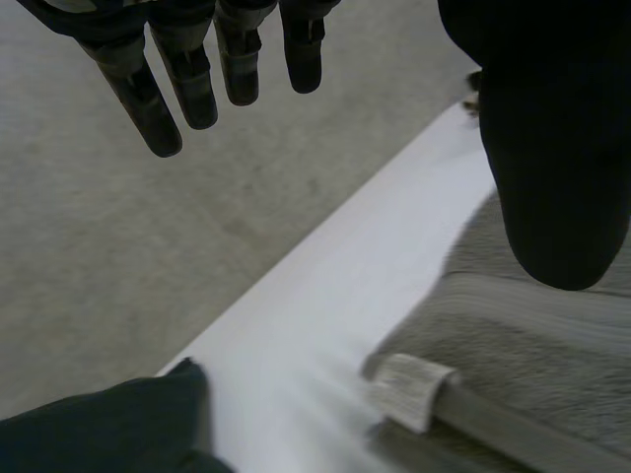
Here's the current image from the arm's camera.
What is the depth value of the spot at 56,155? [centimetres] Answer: The spot at 56,155 sits about 61.2 centimetres away.
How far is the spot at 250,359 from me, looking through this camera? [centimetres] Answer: Roughly 47.1 centimetres.
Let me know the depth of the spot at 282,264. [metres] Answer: Close to 0.740 metres.
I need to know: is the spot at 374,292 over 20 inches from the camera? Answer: no
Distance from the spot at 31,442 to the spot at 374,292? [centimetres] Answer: Looks like 32.9 centimetres.
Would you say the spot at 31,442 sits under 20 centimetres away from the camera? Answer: no
